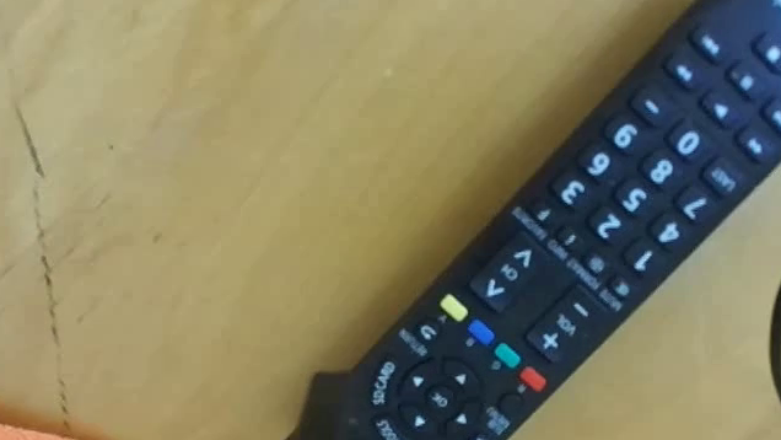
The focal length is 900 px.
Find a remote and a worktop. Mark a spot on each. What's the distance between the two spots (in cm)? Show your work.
Remote: pixel (576, 227), depth ~ 25.8 cm
Worktop: pixel (246, 118), depth ~ 27.3 cm
Offset in the image plane ~ 10.4 cm
Depth offset = 27.3 - 25.8 = 1.5 cm
Distance = sqrt(offset in the image plane**2 + depth offset**2) = sqrt(10.4**2 + 1.5**2) = 10.5 cm
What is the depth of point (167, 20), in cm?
26.5
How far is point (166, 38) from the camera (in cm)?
26.6
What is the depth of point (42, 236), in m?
0.28
